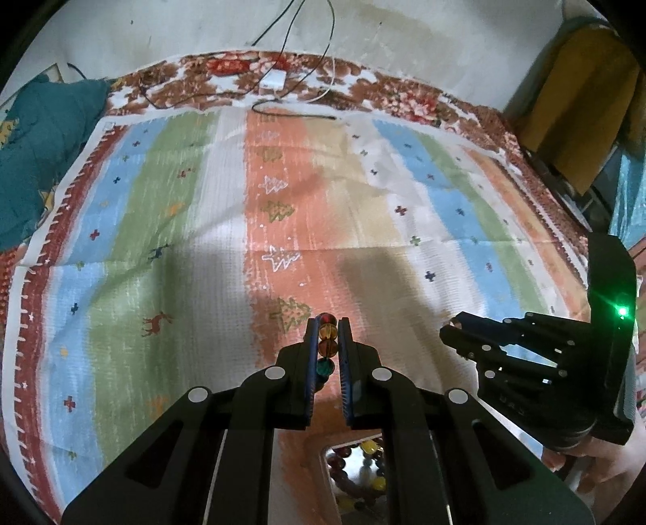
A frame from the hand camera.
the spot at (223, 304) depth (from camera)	233 millimeters
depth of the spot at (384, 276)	300 millimeters
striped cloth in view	yes
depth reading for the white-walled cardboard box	not in the image
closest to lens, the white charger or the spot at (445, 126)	the white charger
